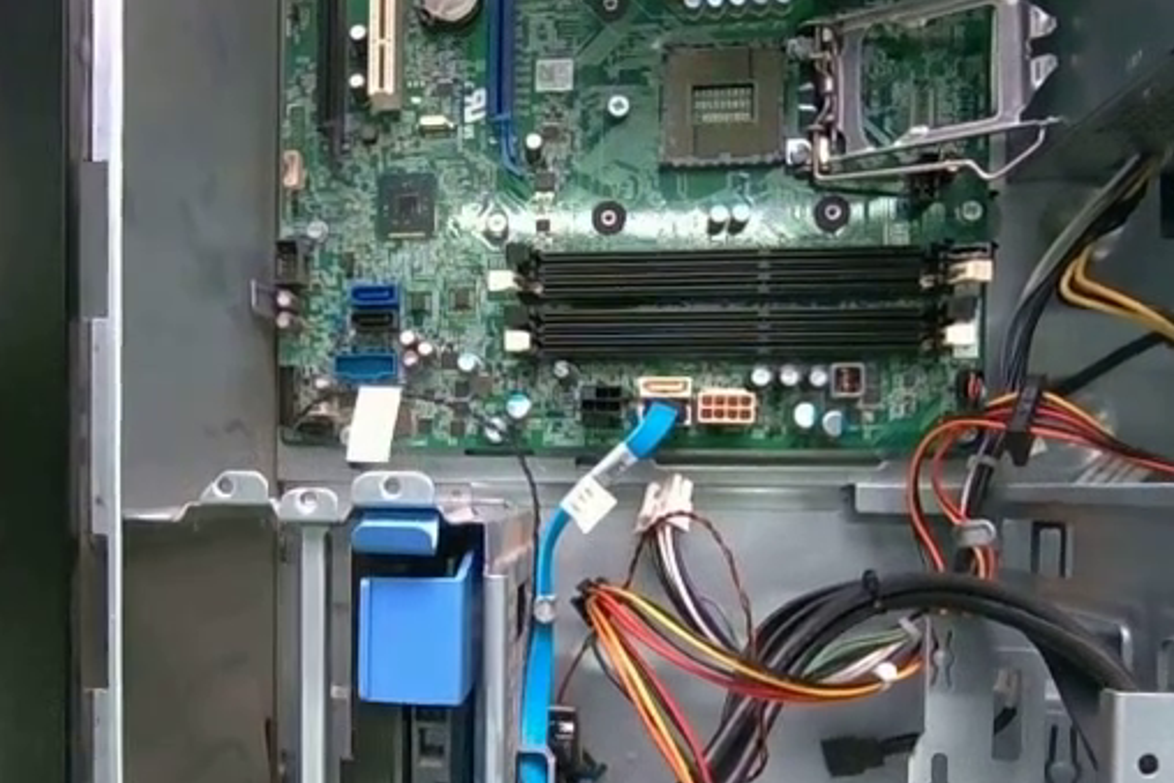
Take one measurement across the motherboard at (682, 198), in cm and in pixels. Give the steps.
True size ≈ 24.5 cm
Edge pixels: (280, 198), (990, 198)
Size in the image = 990 − 280 = 710 px
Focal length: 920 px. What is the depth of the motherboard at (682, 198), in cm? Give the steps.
Distance = focal length × true size / size in the image = 920 × 24.5 / 710 = 31.7 cm
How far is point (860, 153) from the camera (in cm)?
29.8
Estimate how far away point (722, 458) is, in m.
0.324
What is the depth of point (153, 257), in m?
0.254
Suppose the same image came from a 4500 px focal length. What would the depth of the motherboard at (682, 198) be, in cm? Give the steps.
Distance = focal length × true size / size in the image = 4500 × 24.5 / 710 = 155.3 cm
